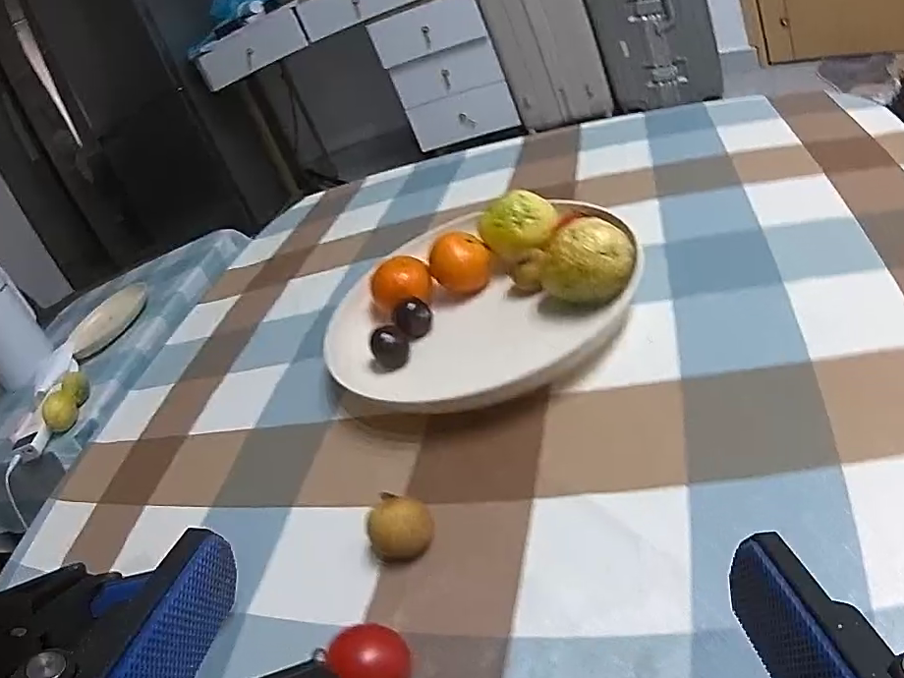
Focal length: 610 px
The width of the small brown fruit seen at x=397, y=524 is 2.8 cm.
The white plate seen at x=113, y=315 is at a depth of 92.8 cm.
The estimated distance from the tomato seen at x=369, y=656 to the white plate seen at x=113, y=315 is 97.9 cm.
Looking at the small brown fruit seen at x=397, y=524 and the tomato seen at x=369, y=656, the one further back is the small brown fruit.
